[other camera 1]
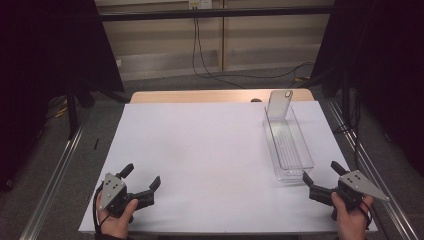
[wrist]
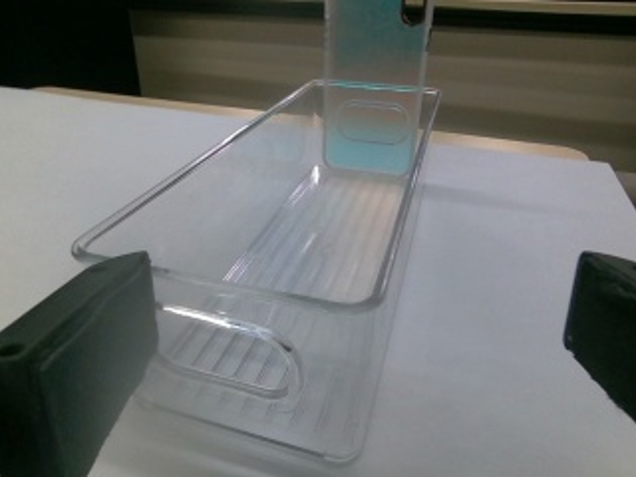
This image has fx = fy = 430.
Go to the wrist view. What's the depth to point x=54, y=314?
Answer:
Roughly 0.067 m
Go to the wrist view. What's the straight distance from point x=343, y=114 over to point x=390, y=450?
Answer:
Roughly 0.250 m
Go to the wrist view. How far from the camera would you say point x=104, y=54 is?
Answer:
Roughly 1.323 m
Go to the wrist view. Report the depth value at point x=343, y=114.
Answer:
Roughly 0.337 m
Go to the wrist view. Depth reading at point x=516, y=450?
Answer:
Roughly 0.160 m
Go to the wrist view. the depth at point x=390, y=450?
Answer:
Roughly 0.159 m
